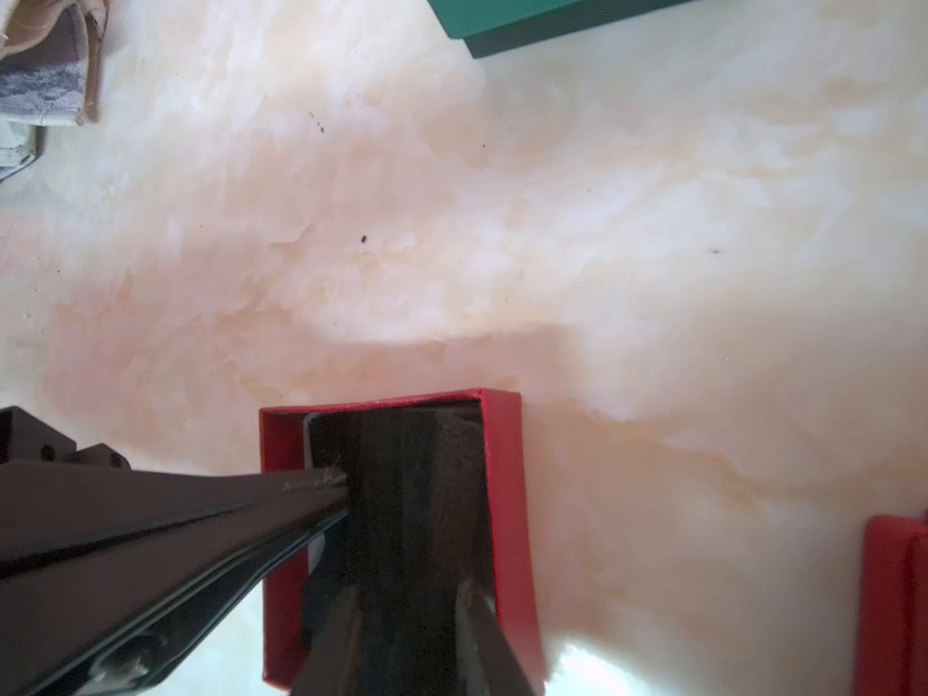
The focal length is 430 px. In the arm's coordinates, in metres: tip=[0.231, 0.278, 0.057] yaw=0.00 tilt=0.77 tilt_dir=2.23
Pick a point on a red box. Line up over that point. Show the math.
Red box: pixel (526, 636)
Going straight down, the gripper lands at: (422, 599)
Error right in the picture ≈ 0.017 m
Error up in the picture ≈ -0.013 m
Picture right, in the arm's axes = (cos(yaw), sin(yaw)) = (cos(0.00), sin(0.00)) = (1.000, 0.000)
Picture up, in the arm's axes = (-sin(yaw), cos(yaw)) = (0.000, 1.000)
Move = error right × picture right + error up × picture up = 0.017 × (1.000, 0.000) + (-0.013) × (0.000, 1.000) = (0.017, -0.013) m
Target = tip + move = (0.231, 0.278) + (0.017, -0.013) = (0.248, 0.265) m
Length of the move = √(0.017² + (-0.013)²) = 0.021 m
Already lined up (within 0.02 m)? 0.021 ≥ 0.02, so no
